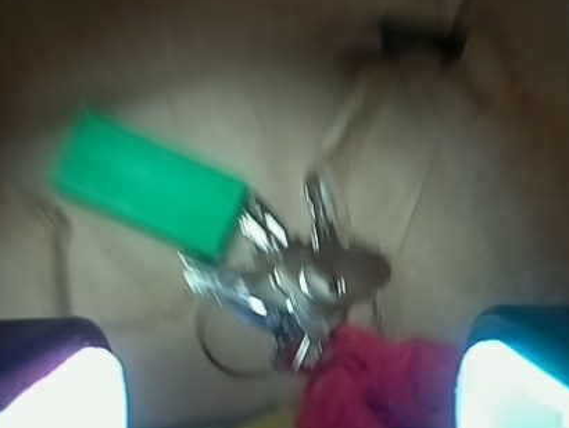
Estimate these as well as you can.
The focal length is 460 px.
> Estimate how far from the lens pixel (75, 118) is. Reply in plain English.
That's 15.8 cm.
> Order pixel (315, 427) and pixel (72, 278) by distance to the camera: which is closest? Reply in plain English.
Pixel (315, 427) is closer to the camera.
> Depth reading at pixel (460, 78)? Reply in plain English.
Estimated at 16.8 cm.
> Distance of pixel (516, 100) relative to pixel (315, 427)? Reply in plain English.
Estimated: 12.2 cm.
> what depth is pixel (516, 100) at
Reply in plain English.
The camera is 15.1 cm from pixel (516, 100).
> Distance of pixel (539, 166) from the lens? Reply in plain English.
Around 16.5 cm.
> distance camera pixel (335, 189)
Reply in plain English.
Maybe 17.3 cm.
